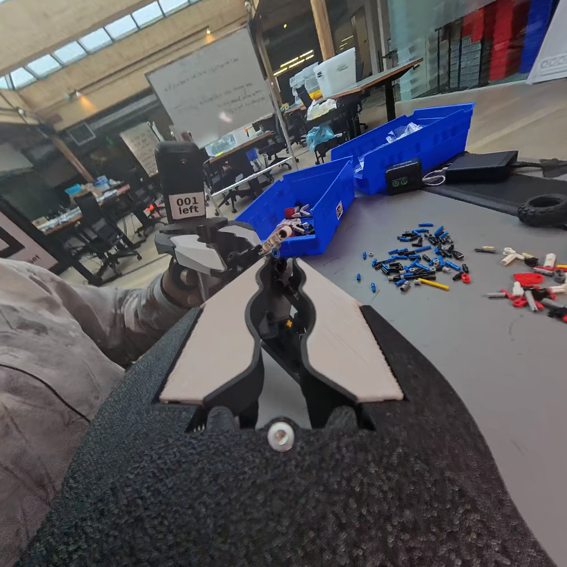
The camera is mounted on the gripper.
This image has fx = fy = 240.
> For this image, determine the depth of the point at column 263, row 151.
Approximately 12.5 ft.
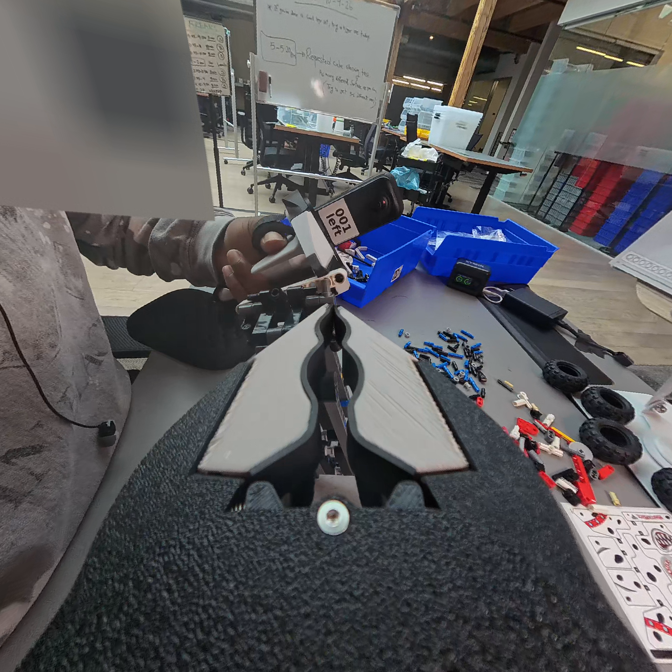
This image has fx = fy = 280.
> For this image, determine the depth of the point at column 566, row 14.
Approximately 13.2 ft.
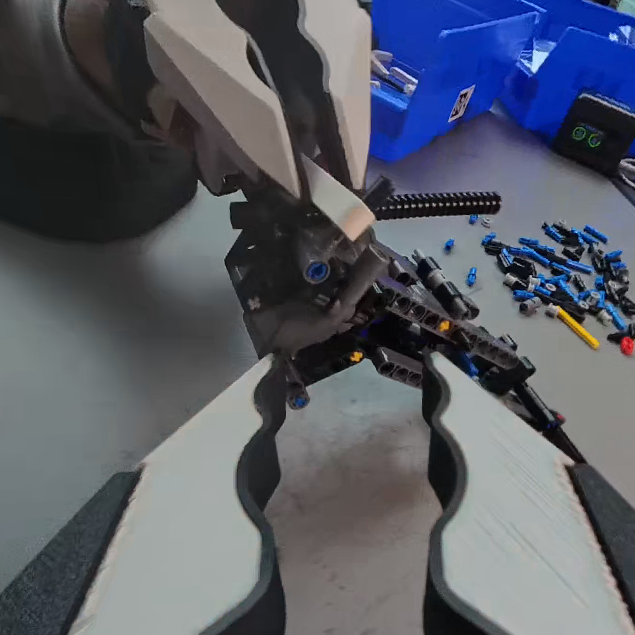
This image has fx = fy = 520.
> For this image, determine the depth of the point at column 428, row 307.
Approximately 0.6 ft.
